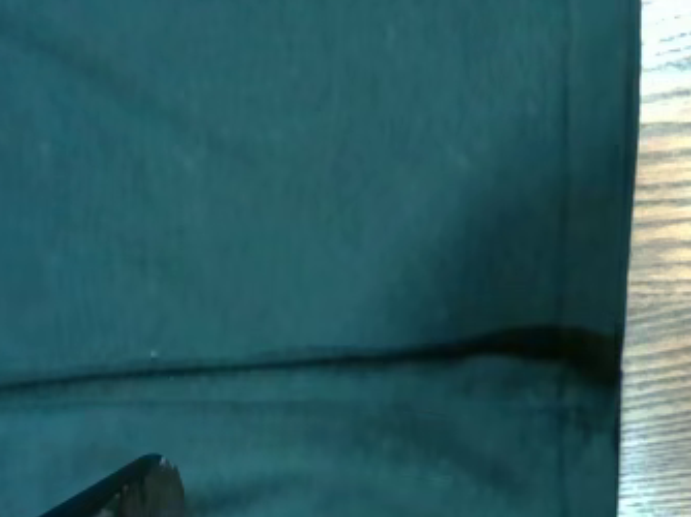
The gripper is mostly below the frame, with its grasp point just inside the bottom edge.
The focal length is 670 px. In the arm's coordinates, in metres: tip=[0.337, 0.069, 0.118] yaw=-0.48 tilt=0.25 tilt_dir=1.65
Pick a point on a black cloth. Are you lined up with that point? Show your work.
Black cloth: pixel (212, 120)
Where the gripper would land: (497, 273)
Error right in the picture ≈ -0.095 m
Error up in the picture ≈ 0.048 m
Picture right, in the arm's axes = (cos(yaw), sin(yaw)) = (cos(-0.48), sin(-0.48)) = (0.887, -0.462)
Picture up, in the arm's axes = (-sin(yaw), cos(yaw)) = (0.462, 0.887)
Move = error right * picture right + error up * picture up = -0.095 * (0.887, -0.462) + 0.048 * (0.462, 0.887) = (-0.062, 0.086) m
Target = tip + move = (0.337, 0.069) + (-0.062, 0.086) = (0.275, 0.155) m
Distance to move = sqrt((-0.062)^2 + 0.086^2) = 0.106 m
Lined up (within 0.02 m)? 0.106 >= 0.02, so no
